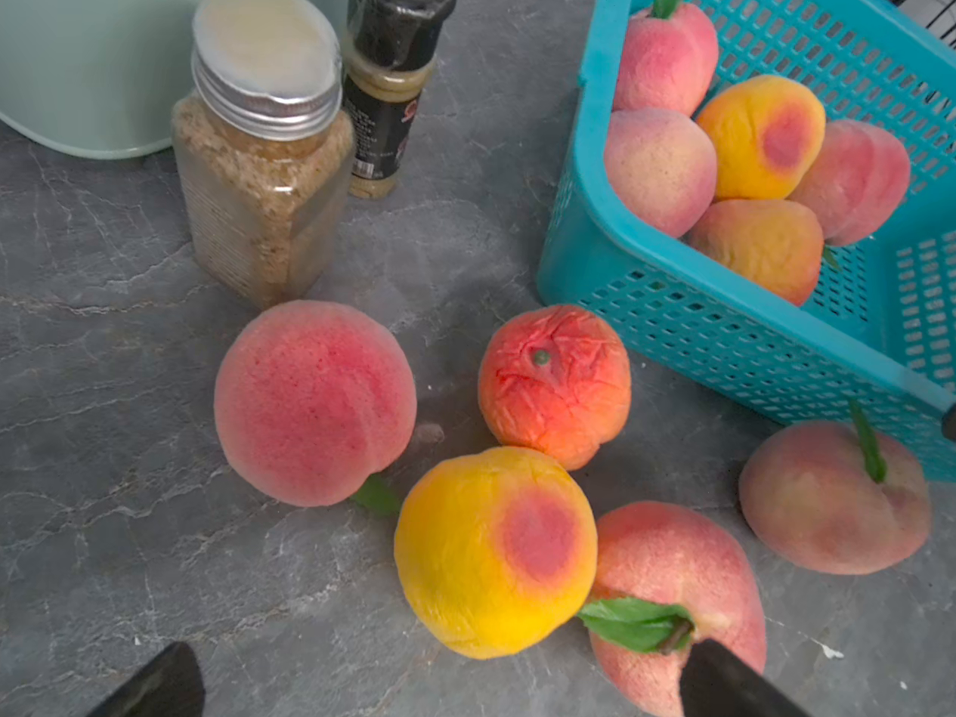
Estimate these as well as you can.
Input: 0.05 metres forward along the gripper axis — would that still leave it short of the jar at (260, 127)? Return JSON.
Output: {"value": true}
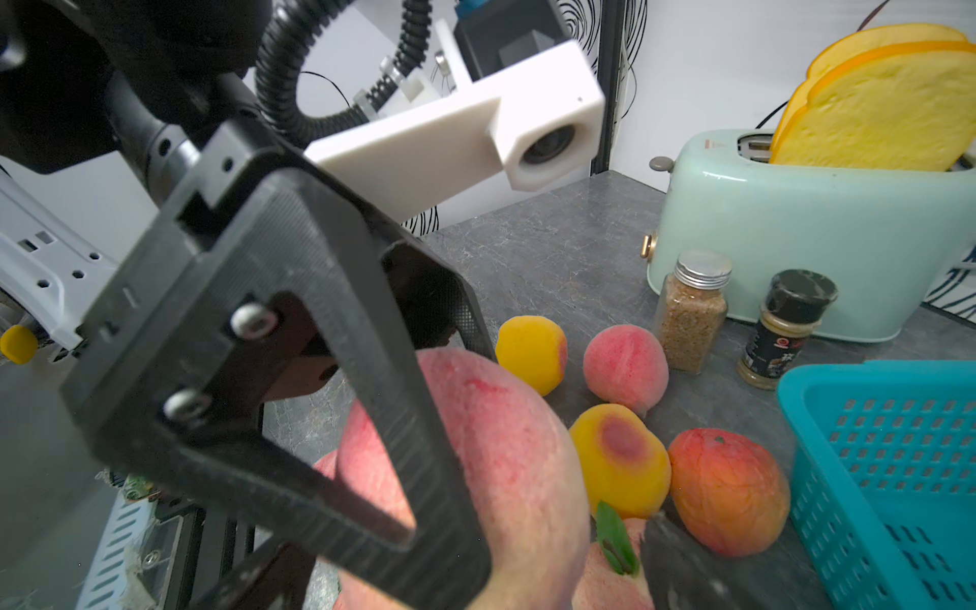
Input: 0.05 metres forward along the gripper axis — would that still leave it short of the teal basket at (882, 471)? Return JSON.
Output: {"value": true}
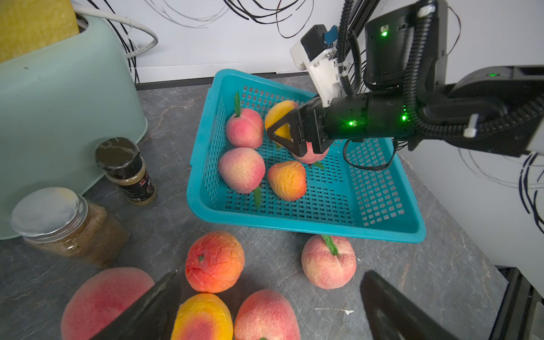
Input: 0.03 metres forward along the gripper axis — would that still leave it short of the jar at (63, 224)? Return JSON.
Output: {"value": true}
